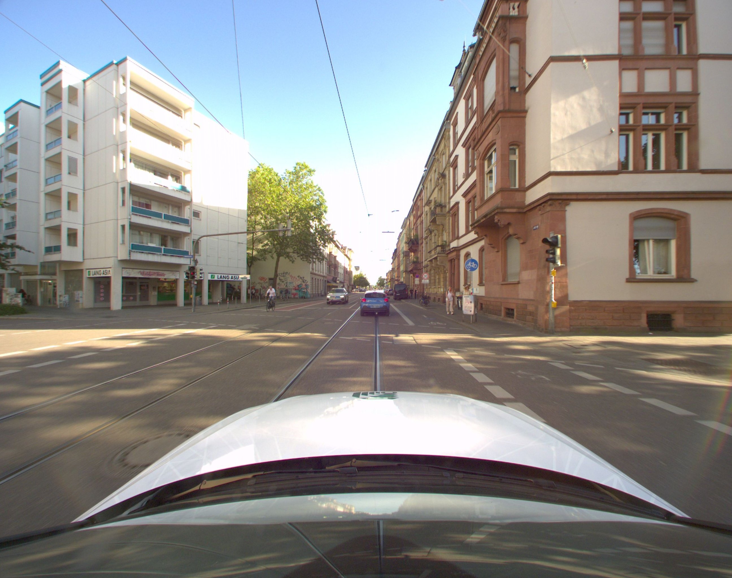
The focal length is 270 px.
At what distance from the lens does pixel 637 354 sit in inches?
259

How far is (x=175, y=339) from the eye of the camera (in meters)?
8.18

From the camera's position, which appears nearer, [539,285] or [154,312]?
[539,285]

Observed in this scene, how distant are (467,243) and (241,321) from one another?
50.9ft

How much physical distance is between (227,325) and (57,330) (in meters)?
6.19

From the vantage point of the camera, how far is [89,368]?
5331 millimetres

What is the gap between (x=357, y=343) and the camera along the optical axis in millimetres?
7757

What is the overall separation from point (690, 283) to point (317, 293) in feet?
154

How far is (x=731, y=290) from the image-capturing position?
964cm

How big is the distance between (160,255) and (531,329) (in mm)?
26000

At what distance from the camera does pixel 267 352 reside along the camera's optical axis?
6.60 meters

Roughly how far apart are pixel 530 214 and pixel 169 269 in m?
27.2

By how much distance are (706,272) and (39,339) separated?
22124mm

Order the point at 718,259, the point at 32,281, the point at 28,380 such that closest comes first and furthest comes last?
the point at 28,380
the point at 718,259
the point at 32,281

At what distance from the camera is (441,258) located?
24983 millimetres

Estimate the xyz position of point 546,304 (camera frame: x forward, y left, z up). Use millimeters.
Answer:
(9607, -6136, -588)

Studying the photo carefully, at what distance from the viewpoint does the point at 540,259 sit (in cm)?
1014

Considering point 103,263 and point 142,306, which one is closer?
point 103,263

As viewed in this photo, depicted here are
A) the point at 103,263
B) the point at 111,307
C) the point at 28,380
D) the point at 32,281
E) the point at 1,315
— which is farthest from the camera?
the point at 32,281

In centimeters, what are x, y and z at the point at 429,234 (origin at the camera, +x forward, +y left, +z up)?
(3372, -719, 646)

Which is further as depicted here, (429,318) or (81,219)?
(81,219)

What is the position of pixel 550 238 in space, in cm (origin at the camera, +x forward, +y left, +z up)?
(868, -567, 155)

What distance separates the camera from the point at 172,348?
7157 millimetres
